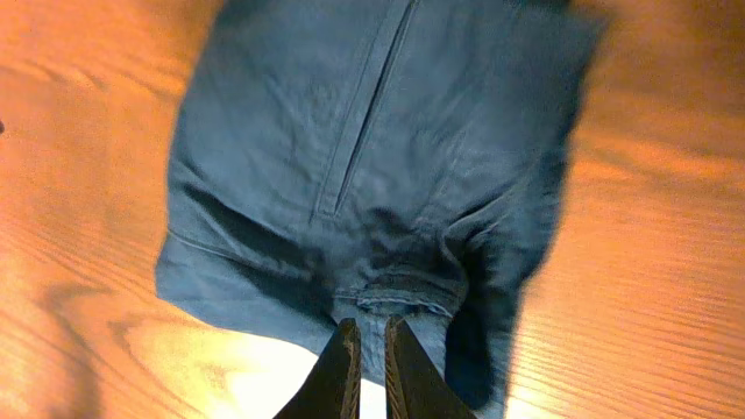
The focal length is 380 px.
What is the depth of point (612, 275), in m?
0.226
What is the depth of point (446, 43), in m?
0.246
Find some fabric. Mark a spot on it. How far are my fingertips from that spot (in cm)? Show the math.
Where the fingertips would meet: at (368, 346), depth ≈ 9.5 cm
Fabric: at (378, 111), depth ≈ 26.1 cm
Forward = object depth - fingertip depth = 26.1 - 9.5 = 16.6 cm
Right of the fingertips ≈ 0.7 cm
Down from the fingertips ≈ -10.2 cm
Straight-line distance = sqrt(forward^2 + right^2 + down^2) = sqrt(16.6^2 + 0.7^2 + (-10.2)^2) = 19.5 cm
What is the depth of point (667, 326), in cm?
21.8
